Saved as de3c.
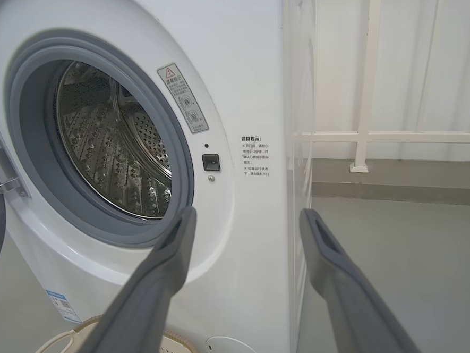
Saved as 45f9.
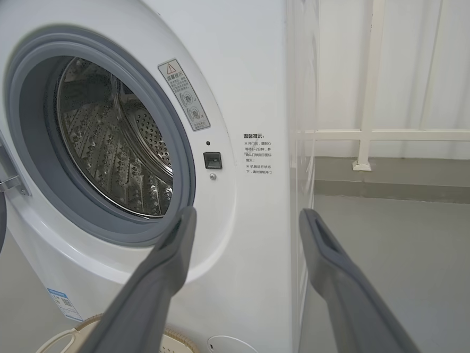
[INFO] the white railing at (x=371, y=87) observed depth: 91.8 centimetres
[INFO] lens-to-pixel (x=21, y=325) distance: 67.1 centimetres
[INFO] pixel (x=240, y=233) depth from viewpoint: 33.3 centimetres
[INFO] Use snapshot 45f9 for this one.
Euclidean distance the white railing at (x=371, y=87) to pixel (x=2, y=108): 101.5 centimetres
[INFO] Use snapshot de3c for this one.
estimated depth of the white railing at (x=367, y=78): 91.2 centimetres
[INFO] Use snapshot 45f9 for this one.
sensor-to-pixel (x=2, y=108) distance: 39.5 centimetres
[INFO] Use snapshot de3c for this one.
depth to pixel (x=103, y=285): 50.6 centimetres
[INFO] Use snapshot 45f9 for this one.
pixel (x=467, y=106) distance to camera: 87.4 centimetres
